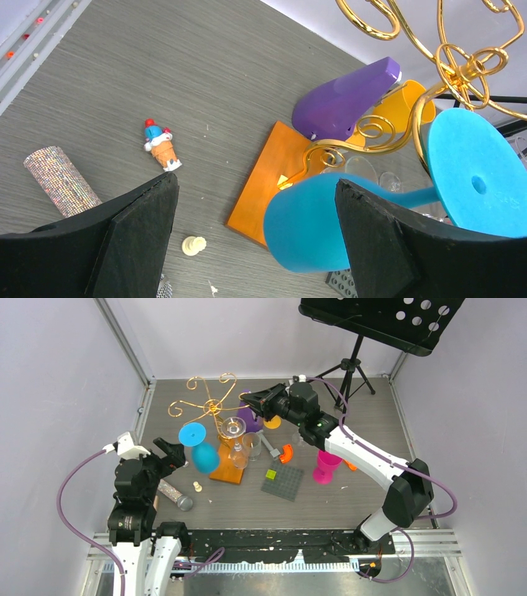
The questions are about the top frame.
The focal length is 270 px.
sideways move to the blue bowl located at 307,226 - 3.6 cm to the right.
